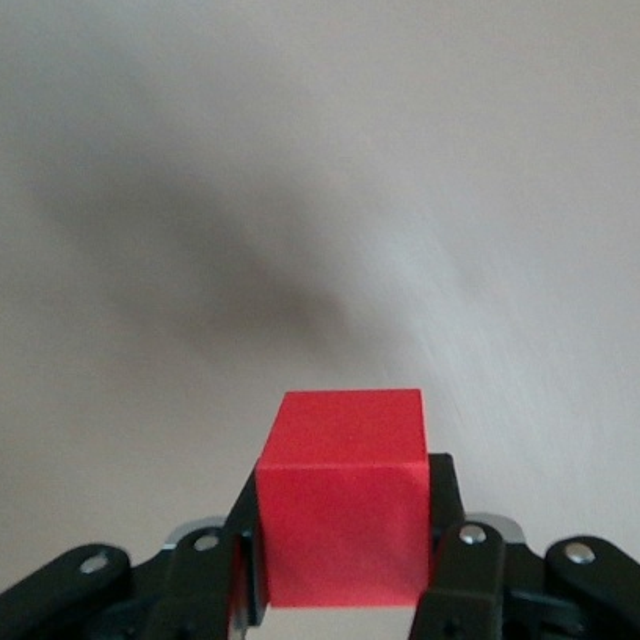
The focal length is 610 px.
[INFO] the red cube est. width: 3.4cm
